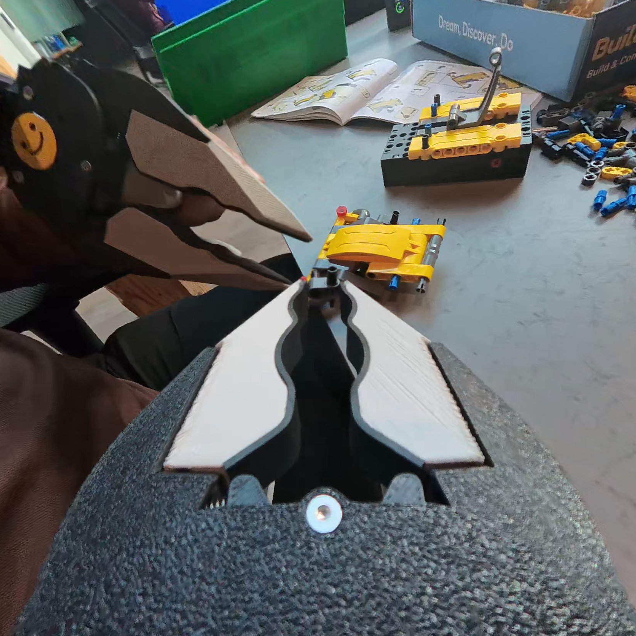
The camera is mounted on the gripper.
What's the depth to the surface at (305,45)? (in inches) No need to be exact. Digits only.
18
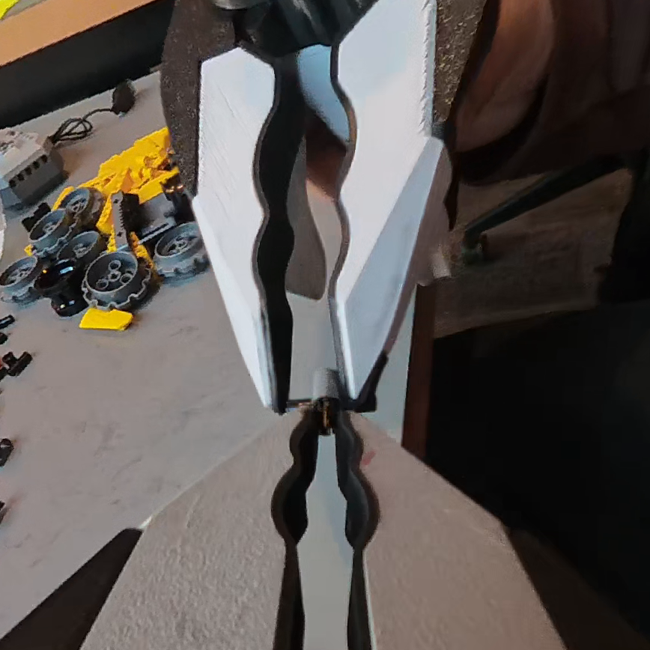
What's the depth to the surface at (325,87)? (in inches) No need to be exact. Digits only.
8
